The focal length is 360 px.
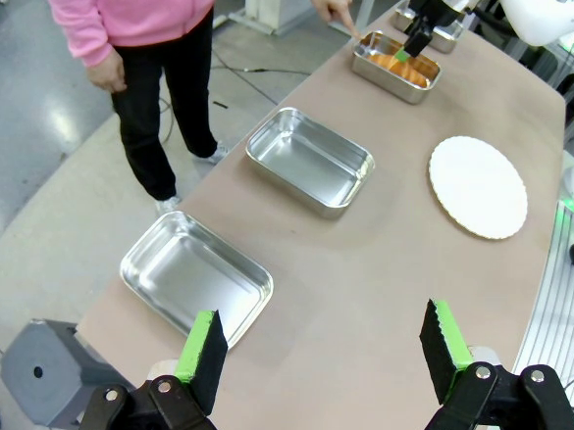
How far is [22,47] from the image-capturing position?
77.61 inches

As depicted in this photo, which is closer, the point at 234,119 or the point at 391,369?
the point at 391,369

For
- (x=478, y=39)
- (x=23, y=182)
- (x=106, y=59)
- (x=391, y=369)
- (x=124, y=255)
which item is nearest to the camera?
(x=391, y=369)

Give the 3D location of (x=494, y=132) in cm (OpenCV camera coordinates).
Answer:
(46.0, -18.6, 68.7)

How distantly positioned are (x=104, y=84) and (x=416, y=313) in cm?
84.8

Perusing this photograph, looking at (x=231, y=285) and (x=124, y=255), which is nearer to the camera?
(x=231, y=285)

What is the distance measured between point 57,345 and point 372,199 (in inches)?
34.99

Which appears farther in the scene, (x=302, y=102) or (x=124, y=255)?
(x=124, y=255)

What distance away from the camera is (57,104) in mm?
1749

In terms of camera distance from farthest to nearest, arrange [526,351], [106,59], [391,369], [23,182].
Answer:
[23,182] > [106,59] > [526,351] > [391,369]

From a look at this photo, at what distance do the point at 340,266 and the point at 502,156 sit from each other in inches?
16.98

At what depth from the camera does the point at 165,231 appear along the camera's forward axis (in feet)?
1.556

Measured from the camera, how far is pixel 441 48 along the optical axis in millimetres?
789

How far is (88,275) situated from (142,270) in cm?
113.5

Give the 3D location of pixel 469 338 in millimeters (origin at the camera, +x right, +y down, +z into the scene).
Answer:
(283, 192, 480)

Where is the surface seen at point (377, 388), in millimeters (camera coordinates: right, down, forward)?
(123, 239, 440)

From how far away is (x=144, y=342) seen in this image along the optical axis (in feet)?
1.430

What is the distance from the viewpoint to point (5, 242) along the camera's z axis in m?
1.375

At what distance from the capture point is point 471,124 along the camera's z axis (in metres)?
0.687

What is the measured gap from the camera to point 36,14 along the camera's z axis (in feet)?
7.112

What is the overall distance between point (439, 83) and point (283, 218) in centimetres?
51.4

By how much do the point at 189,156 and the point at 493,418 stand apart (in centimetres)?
169.6

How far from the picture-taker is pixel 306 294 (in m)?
0.494
